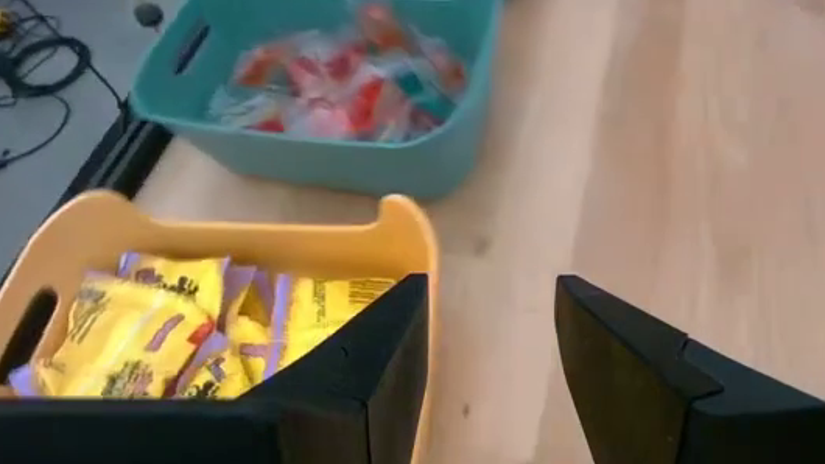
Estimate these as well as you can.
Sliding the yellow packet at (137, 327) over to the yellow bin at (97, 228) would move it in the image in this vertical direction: up.
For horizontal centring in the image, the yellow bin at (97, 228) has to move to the right.
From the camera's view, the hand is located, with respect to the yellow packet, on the right.
